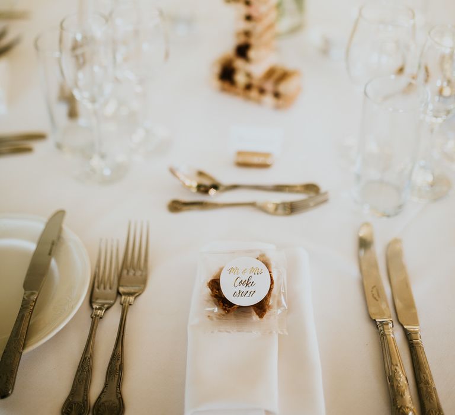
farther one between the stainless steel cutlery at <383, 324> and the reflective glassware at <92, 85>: The reflective glassware
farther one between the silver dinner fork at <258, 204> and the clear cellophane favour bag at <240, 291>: The silver dinner fork
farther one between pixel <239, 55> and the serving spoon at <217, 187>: Pixel <239, 55>
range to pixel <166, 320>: 0.690 metres
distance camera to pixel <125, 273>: 0.718 metres
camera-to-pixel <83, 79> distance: 0.786 metres
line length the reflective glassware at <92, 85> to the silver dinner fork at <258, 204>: 0.228 metres
